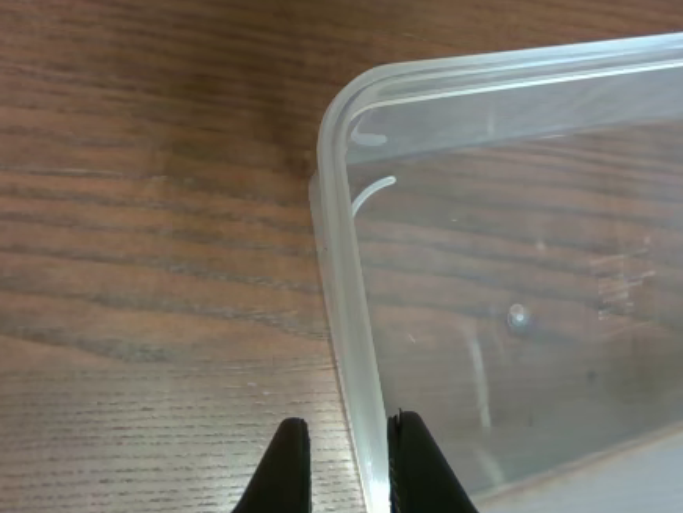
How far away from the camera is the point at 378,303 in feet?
0.716

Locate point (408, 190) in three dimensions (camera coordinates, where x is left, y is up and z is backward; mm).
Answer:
(-29, 29, -220)

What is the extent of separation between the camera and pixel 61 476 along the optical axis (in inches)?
7.62

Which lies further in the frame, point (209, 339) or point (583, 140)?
point (583, 140)

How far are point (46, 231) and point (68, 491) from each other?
0.097 metres

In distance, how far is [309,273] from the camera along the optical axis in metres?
0.212

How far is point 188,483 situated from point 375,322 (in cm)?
9.8

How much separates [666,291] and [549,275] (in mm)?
72

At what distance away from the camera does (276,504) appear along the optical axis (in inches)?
2.49

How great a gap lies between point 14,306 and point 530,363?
214 millimetres

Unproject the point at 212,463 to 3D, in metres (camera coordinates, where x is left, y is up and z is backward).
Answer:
(0.051, -0.082, -0.205)

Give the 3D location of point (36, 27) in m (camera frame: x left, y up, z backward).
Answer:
(0.108, 0.082, -0.188)

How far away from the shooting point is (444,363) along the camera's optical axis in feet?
0.740

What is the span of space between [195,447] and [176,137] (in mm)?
121

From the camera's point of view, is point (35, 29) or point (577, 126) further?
point (577, 126)

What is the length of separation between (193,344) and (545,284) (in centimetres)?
16.0

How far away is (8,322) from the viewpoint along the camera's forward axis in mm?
189

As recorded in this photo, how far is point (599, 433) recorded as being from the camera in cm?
24.4

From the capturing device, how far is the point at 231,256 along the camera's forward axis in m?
0.205

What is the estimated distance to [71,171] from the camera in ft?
0.629
